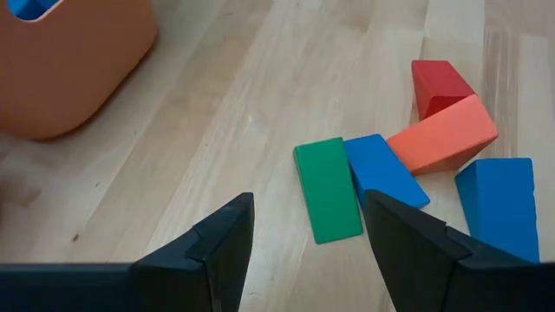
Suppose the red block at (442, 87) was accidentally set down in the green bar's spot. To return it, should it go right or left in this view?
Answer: right
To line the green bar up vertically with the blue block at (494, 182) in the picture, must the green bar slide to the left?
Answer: no
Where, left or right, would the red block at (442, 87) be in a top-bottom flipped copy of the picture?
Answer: right
